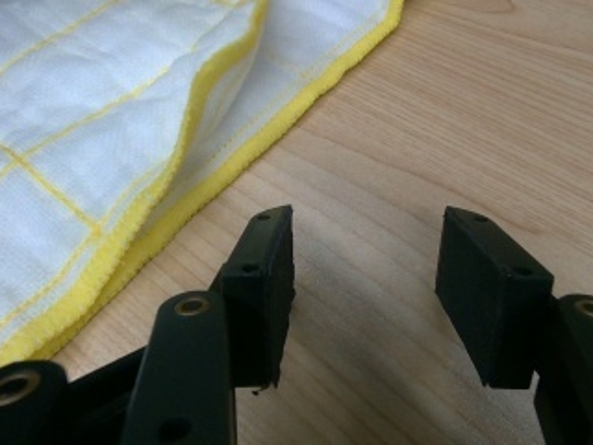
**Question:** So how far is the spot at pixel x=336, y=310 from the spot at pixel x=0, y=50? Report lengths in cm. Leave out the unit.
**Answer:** 17.1

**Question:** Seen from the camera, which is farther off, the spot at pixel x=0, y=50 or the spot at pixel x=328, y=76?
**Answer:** spot at pixel x=0, y=50

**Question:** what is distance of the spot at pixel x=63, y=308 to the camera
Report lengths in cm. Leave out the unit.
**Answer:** 11.5

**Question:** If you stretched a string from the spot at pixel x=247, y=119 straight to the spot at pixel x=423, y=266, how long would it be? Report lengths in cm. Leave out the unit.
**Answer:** 7.8

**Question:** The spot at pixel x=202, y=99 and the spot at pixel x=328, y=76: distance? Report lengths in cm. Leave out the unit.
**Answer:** 4.6

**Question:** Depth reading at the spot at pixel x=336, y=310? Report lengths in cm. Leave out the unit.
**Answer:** 11.1

